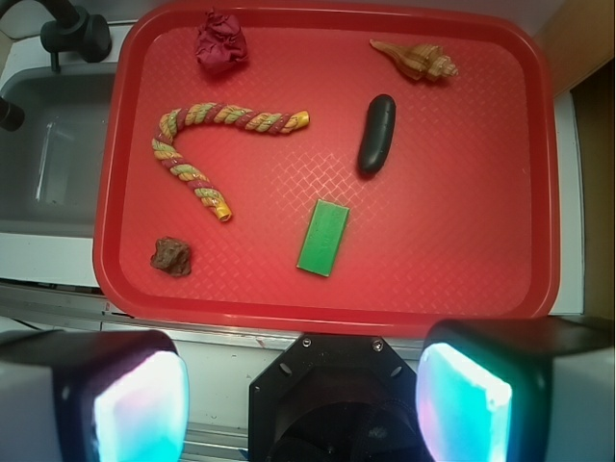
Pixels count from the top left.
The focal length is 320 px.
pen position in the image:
no pen visible
pixel of the sink:
(x=47, y=154)
the spot at pixel (x=217, y=198) range from camera:
282 millimeters
the spot at pixel (x=451, y=270) camera distance:
286 millimeters
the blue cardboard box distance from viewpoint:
not in this picture
